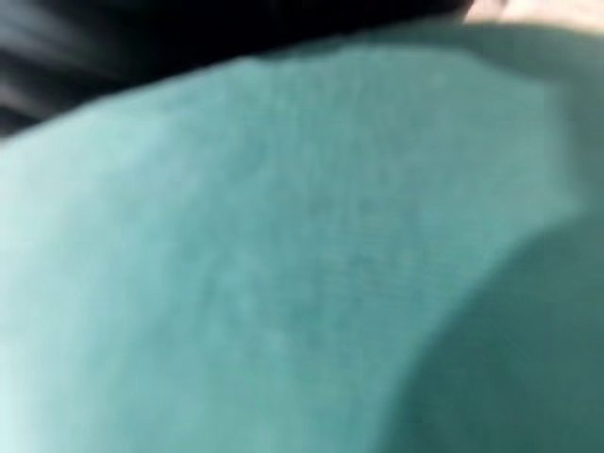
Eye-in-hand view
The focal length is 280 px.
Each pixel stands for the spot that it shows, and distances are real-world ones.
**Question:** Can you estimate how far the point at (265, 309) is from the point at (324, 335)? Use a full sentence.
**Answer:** The point at (324, 335) and the point at (265, 309) sit about 1.4 cm from each other.

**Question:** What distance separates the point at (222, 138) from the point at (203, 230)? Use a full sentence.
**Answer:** The direct distance between the point at (222, 138) and the point at (203, 230) works out to 2.7 cm.

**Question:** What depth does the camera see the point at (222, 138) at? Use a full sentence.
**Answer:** The distance between the lens and the point at (222, 138) is 7.9 cm.

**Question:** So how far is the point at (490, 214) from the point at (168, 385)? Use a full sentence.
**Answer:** The real-world distance between the point at (490, 214) and the point at (168, 385) is approximately 8.2 cm.

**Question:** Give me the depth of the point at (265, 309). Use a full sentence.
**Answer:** The camera is separated from the point at (265, 309) by 6.5 cm.

